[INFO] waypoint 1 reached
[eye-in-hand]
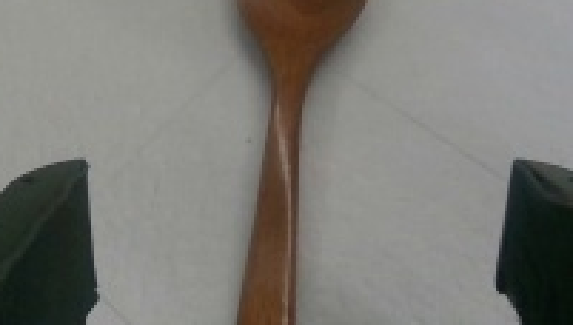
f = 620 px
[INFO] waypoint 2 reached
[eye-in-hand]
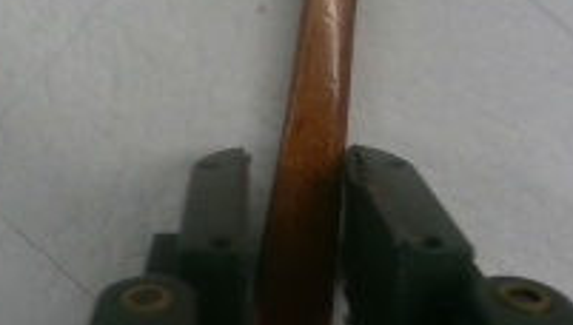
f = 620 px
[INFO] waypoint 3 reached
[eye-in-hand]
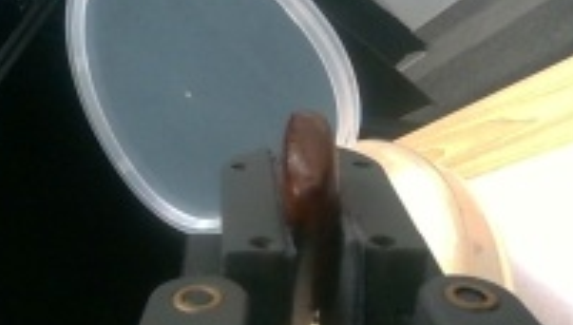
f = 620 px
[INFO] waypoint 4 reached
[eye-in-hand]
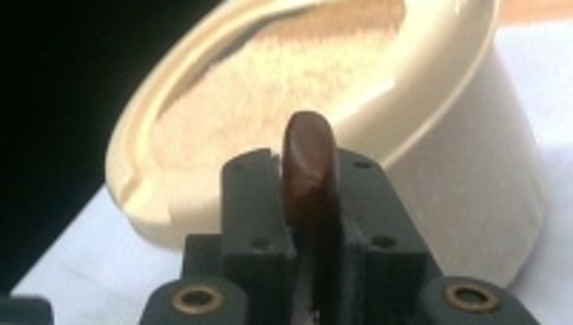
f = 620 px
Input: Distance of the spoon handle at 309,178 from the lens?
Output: Close to 9 centimetres.
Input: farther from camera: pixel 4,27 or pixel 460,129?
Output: It would be pixel 4,27.
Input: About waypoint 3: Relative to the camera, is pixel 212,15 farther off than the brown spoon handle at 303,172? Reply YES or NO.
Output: YES
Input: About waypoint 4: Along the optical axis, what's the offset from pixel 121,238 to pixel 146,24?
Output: It's 78 centimetres deeper.
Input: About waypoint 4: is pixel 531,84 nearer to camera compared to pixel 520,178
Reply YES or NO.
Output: NO
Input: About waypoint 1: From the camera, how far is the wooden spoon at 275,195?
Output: Depth: 16 centimetres.
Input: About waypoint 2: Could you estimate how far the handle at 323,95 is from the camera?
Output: 9 centimetres from the camera.
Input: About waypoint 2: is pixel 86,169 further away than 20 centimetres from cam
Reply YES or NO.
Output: NO
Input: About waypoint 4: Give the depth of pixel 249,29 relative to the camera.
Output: The camera is 35 centimetres from pixel 249,29.
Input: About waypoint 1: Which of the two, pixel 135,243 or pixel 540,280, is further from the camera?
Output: Pixel 135,243 sits farther back.
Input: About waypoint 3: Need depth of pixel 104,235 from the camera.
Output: 124 centimetres, roughly.
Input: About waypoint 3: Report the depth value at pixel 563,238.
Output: Estimated at 34 centimetres.
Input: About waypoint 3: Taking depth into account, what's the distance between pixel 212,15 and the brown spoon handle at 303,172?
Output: 14 centimetres or so.
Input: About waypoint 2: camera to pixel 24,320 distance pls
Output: That's 11 centimetres.
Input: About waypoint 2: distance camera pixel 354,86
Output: Looks like 11 centimetres.
